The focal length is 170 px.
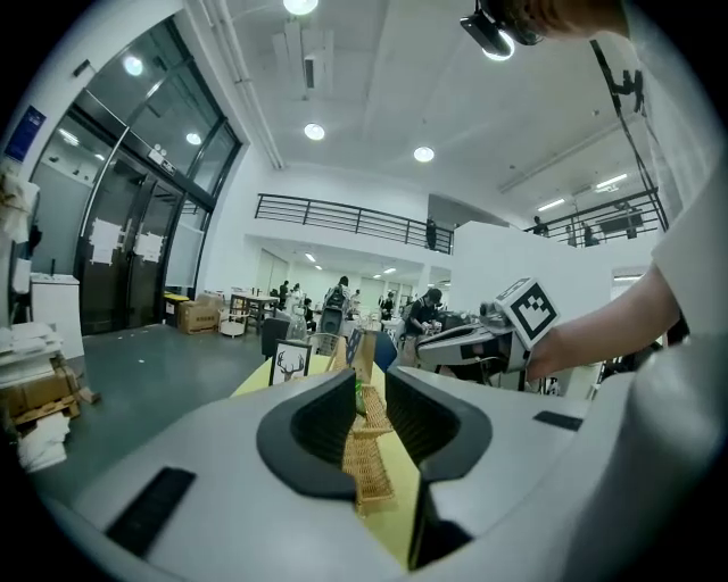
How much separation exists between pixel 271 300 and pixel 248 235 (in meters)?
2.198

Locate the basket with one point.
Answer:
(369, 460)

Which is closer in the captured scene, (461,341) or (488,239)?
(461,341)

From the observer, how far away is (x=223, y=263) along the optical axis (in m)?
3.343

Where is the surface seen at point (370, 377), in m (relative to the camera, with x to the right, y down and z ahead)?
(0.020, 0.360, 0.641)

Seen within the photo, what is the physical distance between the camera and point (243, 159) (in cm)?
302.5

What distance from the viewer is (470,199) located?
16.248ft

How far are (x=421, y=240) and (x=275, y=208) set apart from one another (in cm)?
434.0

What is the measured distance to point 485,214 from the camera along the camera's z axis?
531.5cm

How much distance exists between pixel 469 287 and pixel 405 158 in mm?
3975

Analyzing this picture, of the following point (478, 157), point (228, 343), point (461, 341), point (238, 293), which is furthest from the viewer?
point (478, 157)

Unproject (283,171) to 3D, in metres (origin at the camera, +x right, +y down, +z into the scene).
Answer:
(-2.499, -3.601, 4.425)

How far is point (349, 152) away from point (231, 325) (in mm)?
5173

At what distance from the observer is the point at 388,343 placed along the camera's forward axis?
165.1cm

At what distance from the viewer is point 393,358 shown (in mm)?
1620

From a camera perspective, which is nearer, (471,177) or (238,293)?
(238,293)

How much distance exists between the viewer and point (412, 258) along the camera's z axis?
4735 mm

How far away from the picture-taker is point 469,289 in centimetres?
393.8
